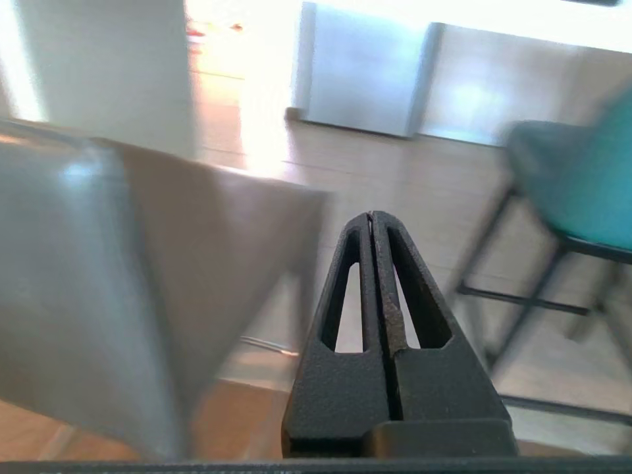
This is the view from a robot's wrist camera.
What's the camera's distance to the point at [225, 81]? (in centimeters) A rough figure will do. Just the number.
303
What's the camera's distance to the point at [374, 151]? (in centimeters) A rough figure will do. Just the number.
233
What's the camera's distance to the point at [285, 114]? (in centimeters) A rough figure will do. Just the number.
261
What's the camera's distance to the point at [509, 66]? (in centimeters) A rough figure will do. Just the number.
221
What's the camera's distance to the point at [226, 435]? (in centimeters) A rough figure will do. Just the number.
95
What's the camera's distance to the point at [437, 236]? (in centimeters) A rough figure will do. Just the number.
172
